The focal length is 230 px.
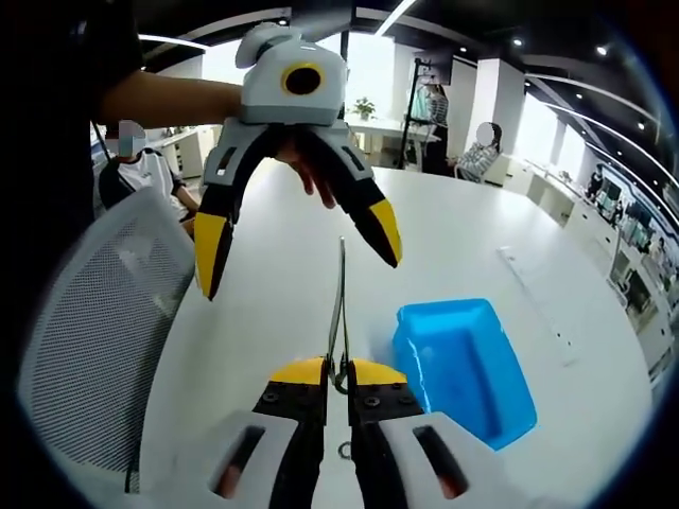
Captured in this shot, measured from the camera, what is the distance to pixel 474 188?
2.303 ft

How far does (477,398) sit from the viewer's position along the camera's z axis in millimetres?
176

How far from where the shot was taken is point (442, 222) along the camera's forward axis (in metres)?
0.465

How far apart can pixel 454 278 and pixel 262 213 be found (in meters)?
0.383

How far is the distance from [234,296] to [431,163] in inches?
96.67

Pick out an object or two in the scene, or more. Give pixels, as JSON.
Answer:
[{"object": "tweezers", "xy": [337, 298]}]

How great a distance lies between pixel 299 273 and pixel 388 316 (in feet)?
0.450

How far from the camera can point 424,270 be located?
0.334 meters

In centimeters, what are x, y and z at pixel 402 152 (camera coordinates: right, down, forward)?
(55.7, -96.4, 180.6)

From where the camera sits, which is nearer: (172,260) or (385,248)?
(385,248)

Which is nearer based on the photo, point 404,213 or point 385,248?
point 385,248

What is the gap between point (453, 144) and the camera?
337.5 centimetres

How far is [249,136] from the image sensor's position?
131mm

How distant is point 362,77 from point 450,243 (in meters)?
3.838

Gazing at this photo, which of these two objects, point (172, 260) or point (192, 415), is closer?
point (192, 415)

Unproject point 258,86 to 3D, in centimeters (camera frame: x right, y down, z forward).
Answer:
(-5.5, -11.4, 10.8)

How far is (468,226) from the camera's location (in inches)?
18.18

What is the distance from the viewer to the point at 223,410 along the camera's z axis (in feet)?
0.520
